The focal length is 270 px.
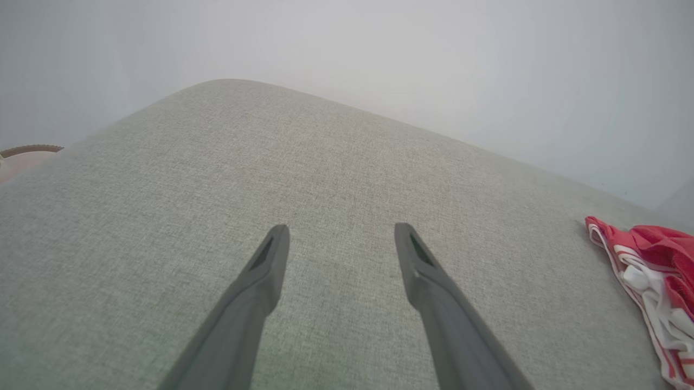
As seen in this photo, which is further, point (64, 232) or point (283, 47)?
point (283, 47)

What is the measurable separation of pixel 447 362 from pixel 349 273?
0.119m

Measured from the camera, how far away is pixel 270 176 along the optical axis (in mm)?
230

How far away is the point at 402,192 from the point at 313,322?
0.140 m

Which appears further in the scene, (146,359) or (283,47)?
(283,47)

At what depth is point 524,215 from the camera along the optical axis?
0.834 ft

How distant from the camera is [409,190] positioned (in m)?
0.251

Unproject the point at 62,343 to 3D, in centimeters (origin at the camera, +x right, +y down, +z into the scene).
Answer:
(-13.5, 7.4, 11.8)

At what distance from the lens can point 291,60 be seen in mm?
539

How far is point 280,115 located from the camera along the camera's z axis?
0.320 meters

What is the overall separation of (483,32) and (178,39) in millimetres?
608

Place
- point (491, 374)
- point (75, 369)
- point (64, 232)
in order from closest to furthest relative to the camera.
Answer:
point (491, 374)
point (75, 369)
point (64, 232)

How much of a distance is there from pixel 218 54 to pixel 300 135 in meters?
0.415

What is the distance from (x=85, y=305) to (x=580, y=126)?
29.93 inches

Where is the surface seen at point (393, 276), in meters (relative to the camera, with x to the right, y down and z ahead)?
(0.033, 0.061, 0.182)

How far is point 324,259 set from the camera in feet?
0.593

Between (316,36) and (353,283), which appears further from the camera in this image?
(316,36)

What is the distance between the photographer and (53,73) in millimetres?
545

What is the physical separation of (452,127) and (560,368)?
0.489 m

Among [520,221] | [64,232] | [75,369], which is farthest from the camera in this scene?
[520,221]

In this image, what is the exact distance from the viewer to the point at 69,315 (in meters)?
0.126

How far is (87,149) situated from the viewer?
21.6cm

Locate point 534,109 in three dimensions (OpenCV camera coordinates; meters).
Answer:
(0.381, -0.158, 0.525)
